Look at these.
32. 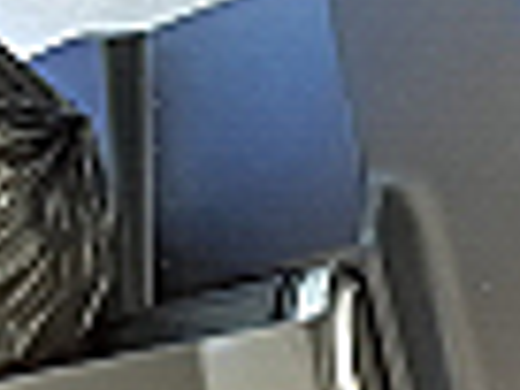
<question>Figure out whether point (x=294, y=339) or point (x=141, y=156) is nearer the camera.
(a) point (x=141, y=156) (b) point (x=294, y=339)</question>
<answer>b</answer>
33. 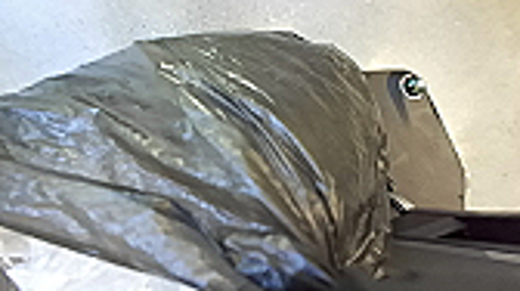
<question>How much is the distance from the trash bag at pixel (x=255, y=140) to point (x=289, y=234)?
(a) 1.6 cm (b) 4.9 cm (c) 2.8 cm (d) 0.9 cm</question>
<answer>b</answer>
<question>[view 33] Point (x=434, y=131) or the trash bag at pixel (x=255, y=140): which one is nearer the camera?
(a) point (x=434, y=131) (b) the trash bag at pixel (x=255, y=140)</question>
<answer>b</answer>
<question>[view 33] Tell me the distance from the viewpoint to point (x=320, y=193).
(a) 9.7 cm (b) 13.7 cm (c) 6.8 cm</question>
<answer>b</answer>
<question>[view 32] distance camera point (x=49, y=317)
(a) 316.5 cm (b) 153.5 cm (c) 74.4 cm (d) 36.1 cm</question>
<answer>d</answer>
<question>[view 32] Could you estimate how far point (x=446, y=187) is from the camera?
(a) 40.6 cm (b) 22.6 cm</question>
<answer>a</answer>
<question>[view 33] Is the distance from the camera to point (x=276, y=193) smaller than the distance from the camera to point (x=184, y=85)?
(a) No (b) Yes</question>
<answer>b</answer>
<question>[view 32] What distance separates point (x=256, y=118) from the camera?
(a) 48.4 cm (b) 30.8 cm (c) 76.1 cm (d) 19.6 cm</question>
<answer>a</answer>
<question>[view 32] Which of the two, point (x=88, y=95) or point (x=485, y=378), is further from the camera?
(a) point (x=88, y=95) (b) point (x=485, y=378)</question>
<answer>a</answer>
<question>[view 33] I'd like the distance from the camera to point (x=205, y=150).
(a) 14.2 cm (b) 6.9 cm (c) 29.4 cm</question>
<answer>a</answer>
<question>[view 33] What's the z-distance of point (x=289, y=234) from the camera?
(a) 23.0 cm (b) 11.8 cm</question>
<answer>b</answer>
